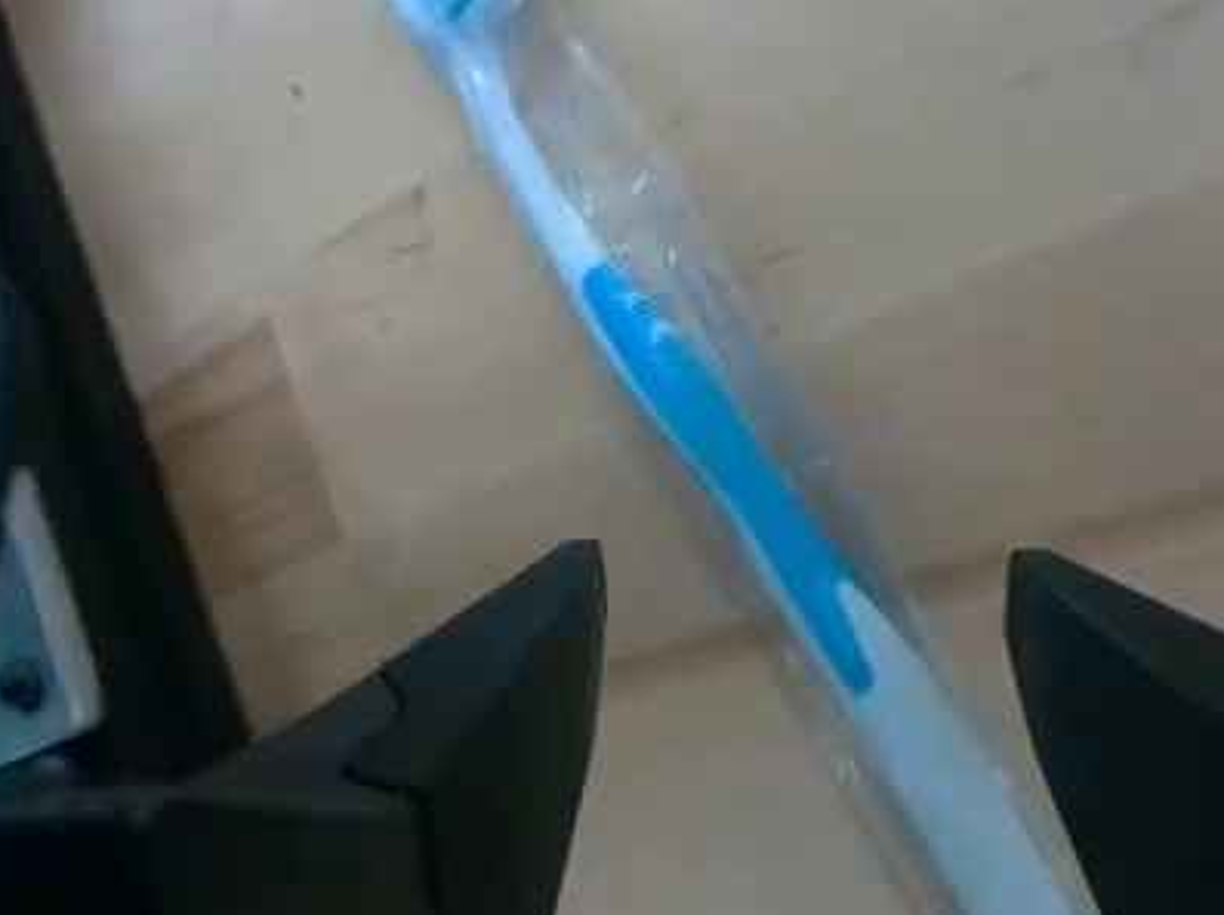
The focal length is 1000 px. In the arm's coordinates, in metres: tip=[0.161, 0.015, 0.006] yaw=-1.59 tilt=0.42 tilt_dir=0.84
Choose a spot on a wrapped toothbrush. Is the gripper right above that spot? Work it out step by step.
Wrapped toothbrush: pixel (661, 420)
Where the gripper would land: (834, 560)
Gap right in the picture ≈ -0.023 m
Gap up in the picture ≈ 0.018 m
Picture right, in the arm's axes = (cos(yaw), sin(yaw)) = (cos(-1.59), sin(-1.59)) = (-0.019, -1.000)
Picture up, in the arm's axes = (-sin(yaw), cos(yaw)) = (1.000, -0.019)
Move = gap right × picture right + gap up × picture up = -0.023 × (-0.019, -1.000) + 0.018 × (1.000, -0.019) = (0.018, 0.023) m
Goal = tip + move = (0.161, 0.015) + (0.018, 0.023) = (0.179, 0.038) m
Length of the move = √(0.018² + 0.023²) = 0.029 m
Lined up (within 0.02 m)? 0.029 ≥ 0.02, so no
